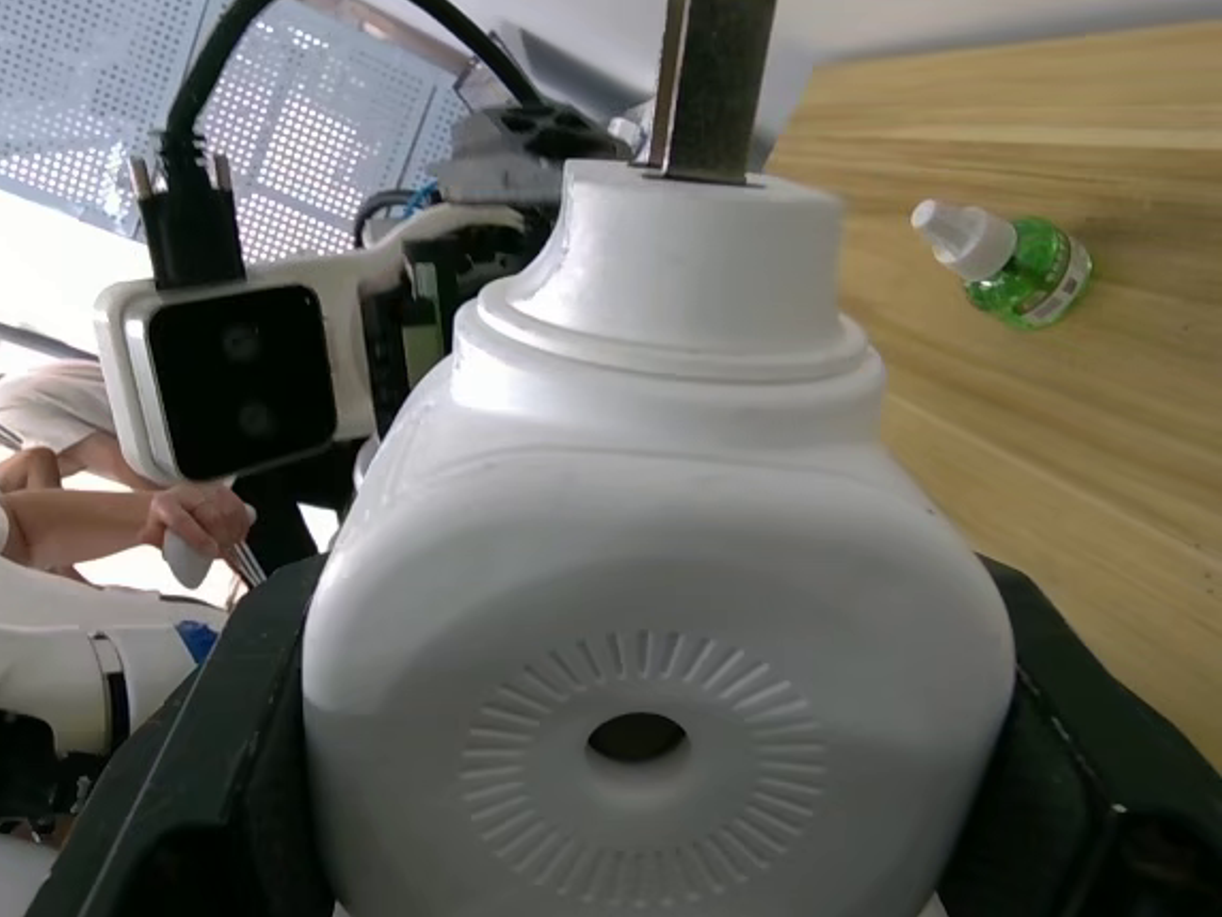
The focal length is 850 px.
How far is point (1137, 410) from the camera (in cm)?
31.2
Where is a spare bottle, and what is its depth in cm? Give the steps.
Location: (997, 259)
Opposite edges: (915, 213), (1077, 299)
Apparent size = √((1077 - 915)² + (299 - 213)²) = 183 px
Real size ≈ 7.8 cm
Distance from the camera = focal length × real size / apparent size = 850 × 7.8 / 183 = 36.2 cm
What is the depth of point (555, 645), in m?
0.06
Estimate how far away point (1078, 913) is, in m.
0.06
